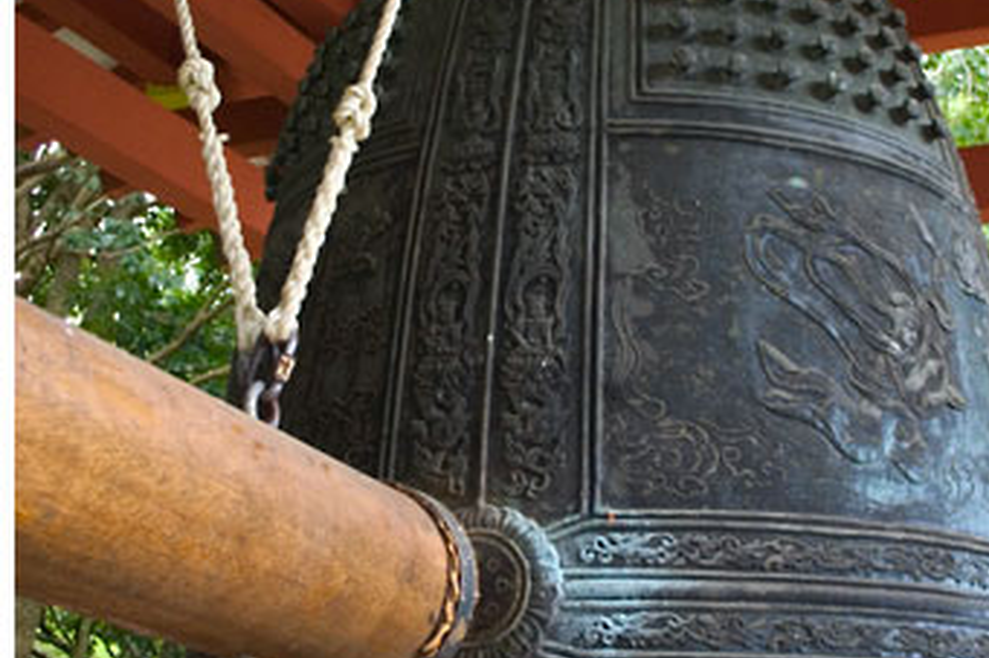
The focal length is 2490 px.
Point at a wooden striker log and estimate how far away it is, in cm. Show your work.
Pixel: (218, 523)
Edge pixels: (21, 418), (450, 639)
Span in the image = sqrt((450 - 21)^2 + (639 - 418)^2) = 483 px
True span: about 52.2 cm
Distance = focal length * true span / span in the image = 2490 * 52.2 / 483 = 269.1 cm
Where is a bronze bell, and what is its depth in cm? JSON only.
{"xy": [656, 526], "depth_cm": 323.3}
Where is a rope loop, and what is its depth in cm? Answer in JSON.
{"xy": [201, 68], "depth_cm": 321.9}
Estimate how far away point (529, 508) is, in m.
3.239
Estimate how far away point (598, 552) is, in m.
3.211
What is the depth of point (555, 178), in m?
3.439
